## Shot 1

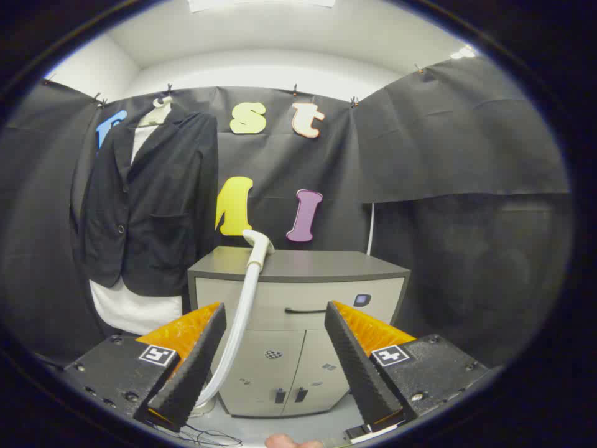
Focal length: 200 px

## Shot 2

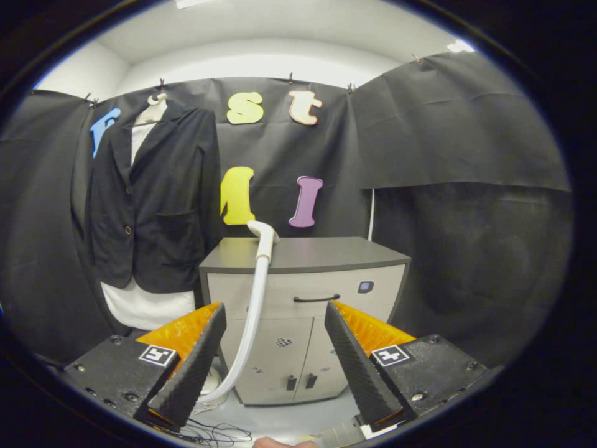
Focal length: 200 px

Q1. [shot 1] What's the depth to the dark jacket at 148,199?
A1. roughly 40.9 cm

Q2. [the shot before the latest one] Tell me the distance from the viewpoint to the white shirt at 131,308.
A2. roughly 36.6 cm

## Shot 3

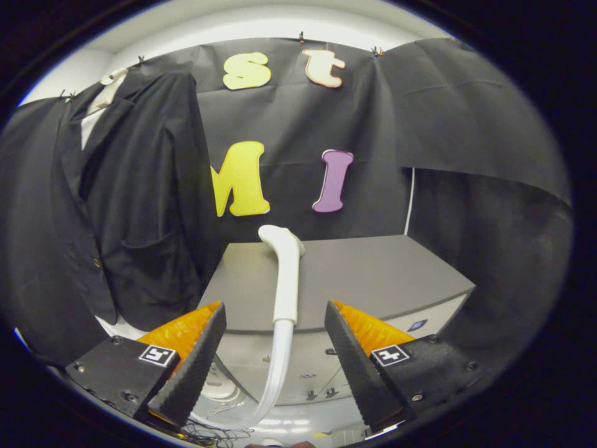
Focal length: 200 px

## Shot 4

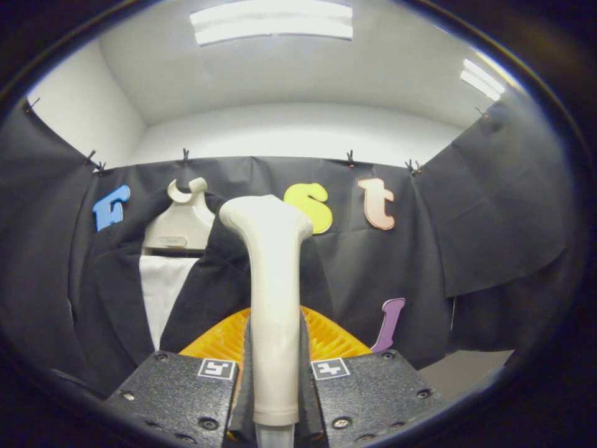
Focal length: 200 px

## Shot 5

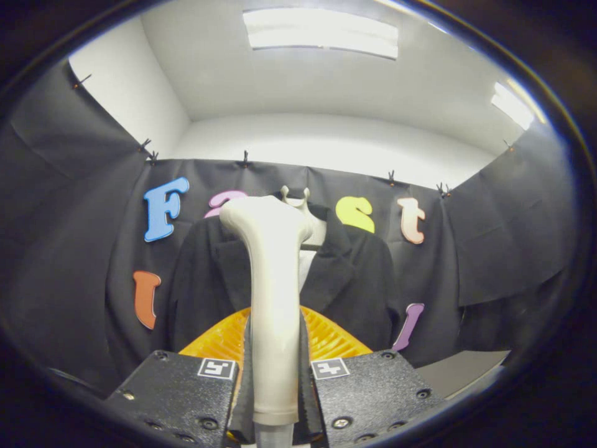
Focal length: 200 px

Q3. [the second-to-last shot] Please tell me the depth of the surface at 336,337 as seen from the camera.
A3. roughly 9.0 cm

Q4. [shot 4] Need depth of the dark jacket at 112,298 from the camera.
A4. roughly 16.1 cm

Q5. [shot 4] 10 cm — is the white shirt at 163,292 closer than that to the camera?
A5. no

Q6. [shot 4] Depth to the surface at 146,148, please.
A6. roughly 119.1 cm

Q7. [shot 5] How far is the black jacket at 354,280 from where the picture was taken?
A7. roughly 31.9 cm

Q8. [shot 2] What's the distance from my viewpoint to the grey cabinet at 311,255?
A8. roughly 50.6 cm

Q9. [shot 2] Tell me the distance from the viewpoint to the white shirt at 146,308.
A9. roughly 41.0 cm

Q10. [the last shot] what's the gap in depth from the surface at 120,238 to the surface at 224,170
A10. roughly 29.4 cm

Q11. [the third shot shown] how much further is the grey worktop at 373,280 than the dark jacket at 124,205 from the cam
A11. roughly 10.0 cm

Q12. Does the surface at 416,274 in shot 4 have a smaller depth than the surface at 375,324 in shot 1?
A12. no

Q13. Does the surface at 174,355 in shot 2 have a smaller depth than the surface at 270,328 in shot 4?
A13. yes

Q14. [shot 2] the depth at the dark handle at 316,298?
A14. roughly 43.7 cm

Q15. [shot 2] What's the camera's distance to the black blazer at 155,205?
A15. roughly 42.1 cm

